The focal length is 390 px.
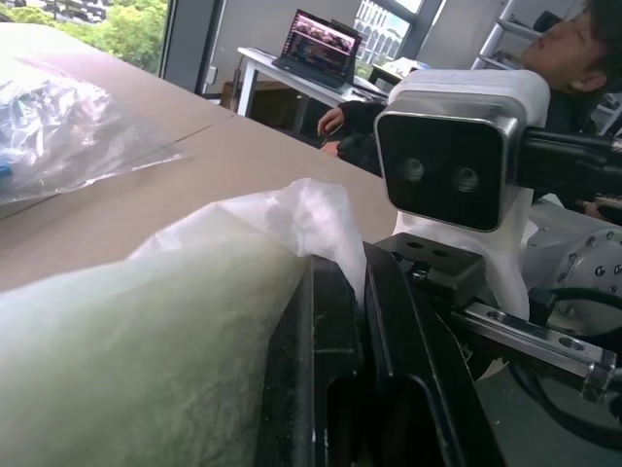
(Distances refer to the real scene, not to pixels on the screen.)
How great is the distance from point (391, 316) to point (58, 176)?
1.135ft

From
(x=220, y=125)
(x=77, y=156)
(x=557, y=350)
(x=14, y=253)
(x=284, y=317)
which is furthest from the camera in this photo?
(x=220, y=125)

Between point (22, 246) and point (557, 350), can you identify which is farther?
point (22, 246)

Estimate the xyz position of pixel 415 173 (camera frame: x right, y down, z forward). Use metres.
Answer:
(0.034, -0.020, 0.123)

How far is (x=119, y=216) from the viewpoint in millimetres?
317

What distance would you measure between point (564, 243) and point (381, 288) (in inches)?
6.93

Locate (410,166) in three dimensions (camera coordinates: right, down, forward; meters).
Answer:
(0.032, -0.022, 0.122)

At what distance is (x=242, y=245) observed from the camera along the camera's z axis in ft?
0.284

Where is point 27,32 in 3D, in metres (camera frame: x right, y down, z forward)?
(-0.451, -0.323, 0.604)

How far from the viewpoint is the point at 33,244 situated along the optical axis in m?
0.259

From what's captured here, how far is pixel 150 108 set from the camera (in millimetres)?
527

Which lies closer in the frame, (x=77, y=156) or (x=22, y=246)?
(x=22, y=246)

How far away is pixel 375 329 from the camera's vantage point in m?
0.065

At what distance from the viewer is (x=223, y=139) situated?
53.6 cm

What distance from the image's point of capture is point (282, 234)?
92 millimetres

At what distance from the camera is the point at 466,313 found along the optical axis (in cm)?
10.9

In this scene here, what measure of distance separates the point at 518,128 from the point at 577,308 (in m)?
0.125

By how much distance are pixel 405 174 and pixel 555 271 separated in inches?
5.10

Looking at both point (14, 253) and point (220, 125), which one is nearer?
point (14, 253)

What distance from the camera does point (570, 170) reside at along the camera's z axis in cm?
10.2

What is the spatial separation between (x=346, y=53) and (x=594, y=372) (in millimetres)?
1513

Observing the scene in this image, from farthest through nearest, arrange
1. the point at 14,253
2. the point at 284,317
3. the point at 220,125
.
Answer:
the point at 220,125 > the point at 14,253 > the point at 284,317
